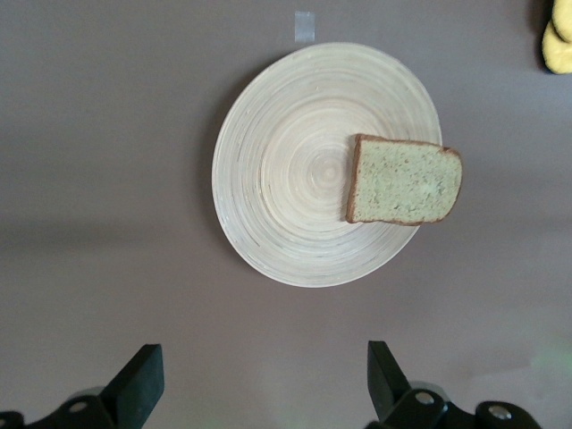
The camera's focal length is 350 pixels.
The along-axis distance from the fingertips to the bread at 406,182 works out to 29.3 cm.
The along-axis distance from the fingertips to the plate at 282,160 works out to 27.4 cm.
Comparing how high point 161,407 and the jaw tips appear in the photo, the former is lower.
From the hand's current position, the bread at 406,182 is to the right.
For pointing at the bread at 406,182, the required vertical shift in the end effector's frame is up.
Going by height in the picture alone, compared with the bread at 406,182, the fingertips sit lower.
